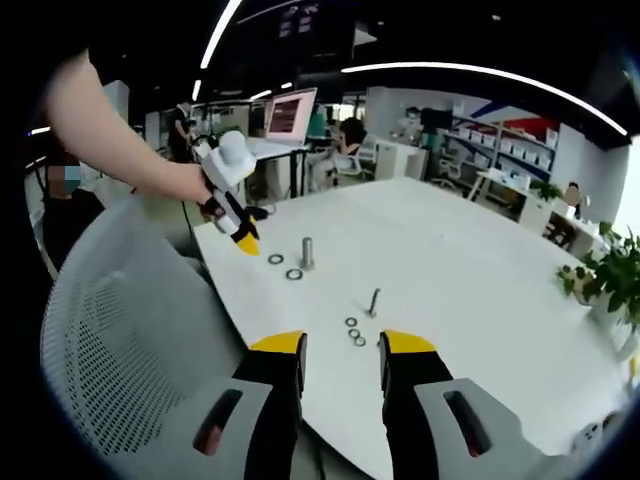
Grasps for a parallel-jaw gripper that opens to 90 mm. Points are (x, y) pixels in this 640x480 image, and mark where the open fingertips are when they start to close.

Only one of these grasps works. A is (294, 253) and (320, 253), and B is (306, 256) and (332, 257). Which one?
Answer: A

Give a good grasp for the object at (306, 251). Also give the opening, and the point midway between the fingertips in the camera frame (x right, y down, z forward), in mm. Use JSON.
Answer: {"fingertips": [[291, 252], [323, 254]], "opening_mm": 64, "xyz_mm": [-54, 28, 412]}

